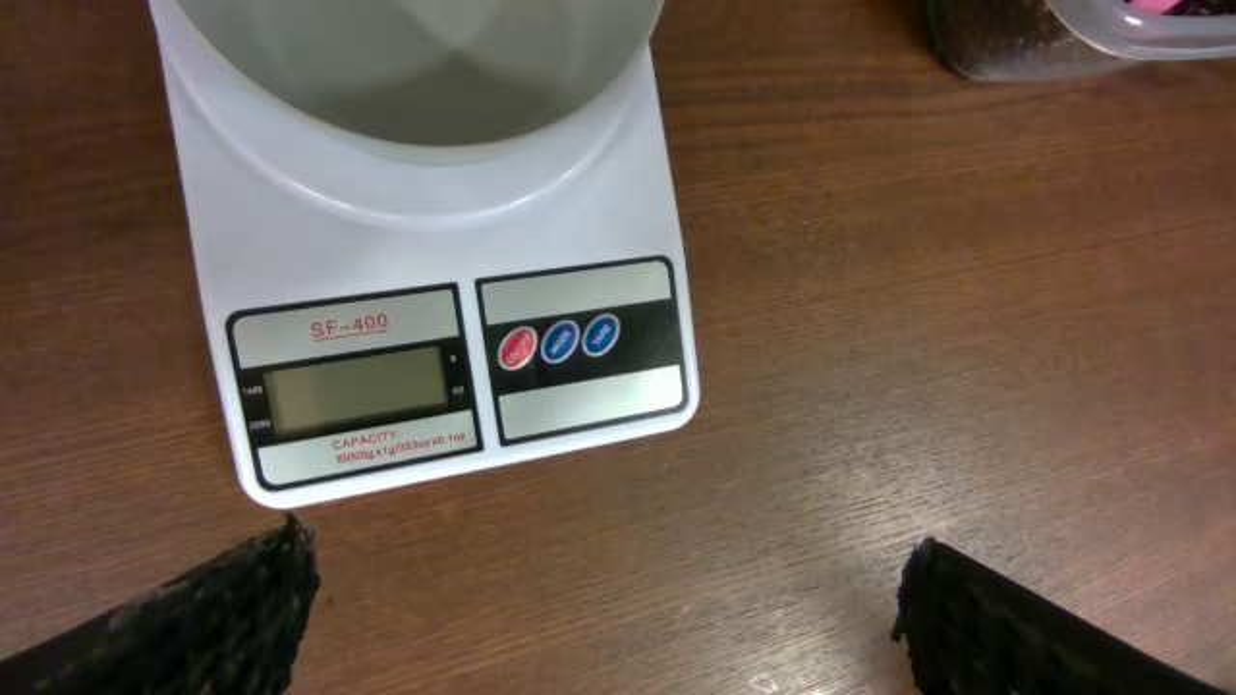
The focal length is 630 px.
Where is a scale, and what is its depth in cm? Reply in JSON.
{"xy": [452, 336], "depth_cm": 20.3}
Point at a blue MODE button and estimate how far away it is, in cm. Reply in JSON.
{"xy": [603, 329], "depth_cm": 21.7}
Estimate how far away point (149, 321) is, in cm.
19.9
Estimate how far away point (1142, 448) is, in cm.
30.3
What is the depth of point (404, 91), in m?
0.18
